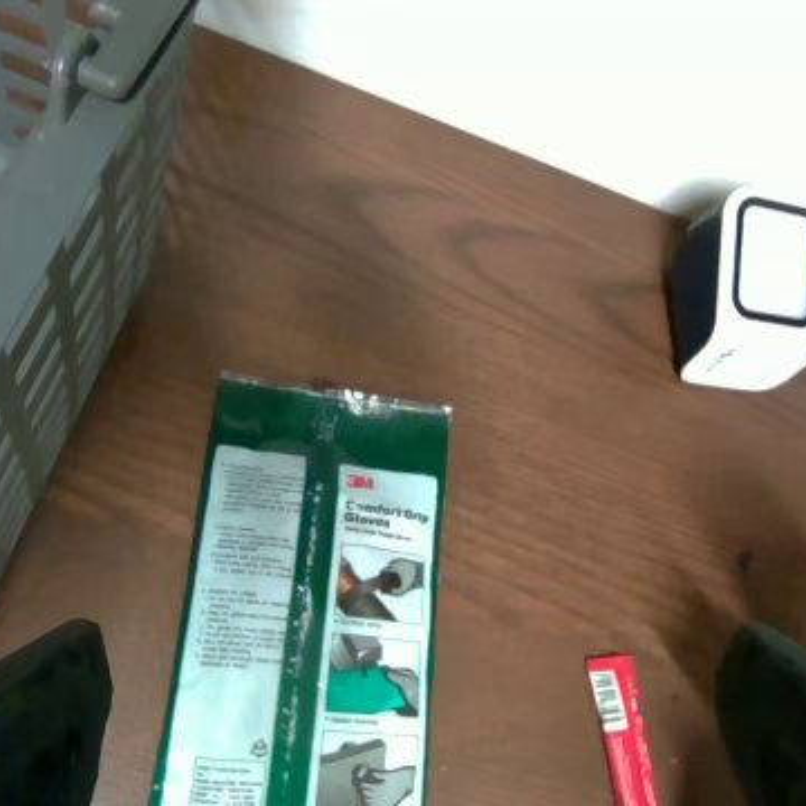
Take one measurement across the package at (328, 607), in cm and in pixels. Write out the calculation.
Physical size ≈ 13.6 cm
Opposite edges: (188, 590), (432, 621)
Apparent size = √((432 - 188)² + (621 - 590)²) = 246 px
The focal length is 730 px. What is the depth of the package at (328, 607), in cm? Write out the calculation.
Depth = focal length · physical size / apparent size = 730 · 13.6 / 246 = 40.4 cm
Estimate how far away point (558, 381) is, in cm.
50.3
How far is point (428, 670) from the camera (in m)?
0.406
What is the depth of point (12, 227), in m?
0.223
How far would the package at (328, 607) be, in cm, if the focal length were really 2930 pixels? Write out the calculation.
Depth = focal length · physical size / apparent size = 2930 · 13.6 / 246 = 162.0 cm
